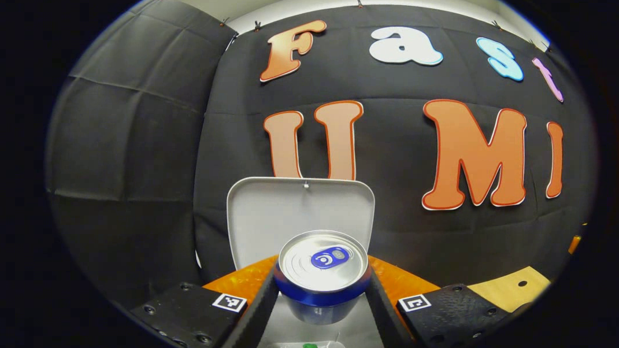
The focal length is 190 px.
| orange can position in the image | Not in view |
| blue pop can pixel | x=323, y=271 |
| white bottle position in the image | No white bottle in view |
